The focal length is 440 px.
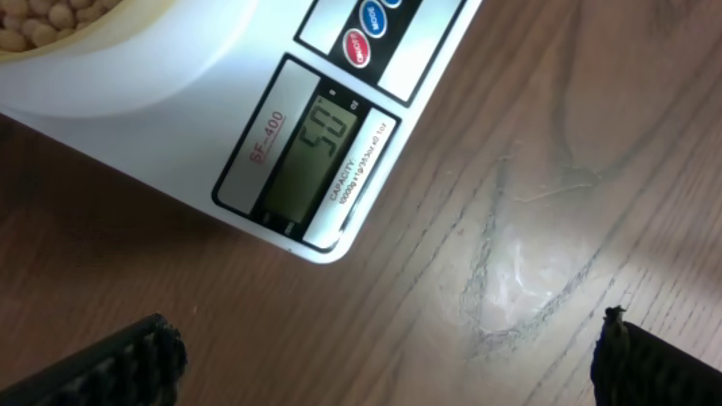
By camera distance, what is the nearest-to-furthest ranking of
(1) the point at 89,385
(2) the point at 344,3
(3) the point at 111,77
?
(1) the point at 89,385, (3) the point at 111,77, (2) the point at 344,3

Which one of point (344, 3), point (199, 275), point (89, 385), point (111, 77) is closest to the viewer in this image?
point (89, 385)

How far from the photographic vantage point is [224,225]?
8.11 inches

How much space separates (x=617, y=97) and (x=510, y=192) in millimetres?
73

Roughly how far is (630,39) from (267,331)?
0.752 feet

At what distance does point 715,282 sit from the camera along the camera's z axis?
0.735 ft

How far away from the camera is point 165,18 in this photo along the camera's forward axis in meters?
0.156

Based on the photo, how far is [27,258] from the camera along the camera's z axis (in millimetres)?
202

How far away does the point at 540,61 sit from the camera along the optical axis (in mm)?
206

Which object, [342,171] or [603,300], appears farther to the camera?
[603,300]

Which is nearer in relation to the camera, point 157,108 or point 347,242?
point 157,108

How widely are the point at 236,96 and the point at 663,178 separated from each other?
0.697 feet

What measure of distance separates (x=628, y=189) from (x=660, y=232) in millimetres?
30

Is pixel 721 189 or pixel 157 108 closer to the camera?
pixel 157 108

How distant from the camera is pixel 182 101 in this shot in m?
0.174

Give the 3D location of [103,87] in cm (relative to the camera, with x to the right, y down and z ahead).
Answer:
(-9.0, -4.1, 15.9)

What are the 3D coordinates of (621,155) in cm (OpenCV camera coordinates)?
(13.3, -2.4, 21.4)

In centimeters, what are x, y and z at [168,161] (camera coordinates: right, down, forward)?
(-7.5, -1.7, 17.7)

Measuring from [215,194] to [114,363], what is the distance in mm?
108

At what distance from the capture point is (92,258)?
0.668 ft

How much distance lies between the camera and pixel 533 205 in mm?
214

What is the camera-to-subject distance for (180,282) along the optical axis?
8.15 inches

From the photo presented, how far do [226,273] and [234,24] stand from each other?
109mm
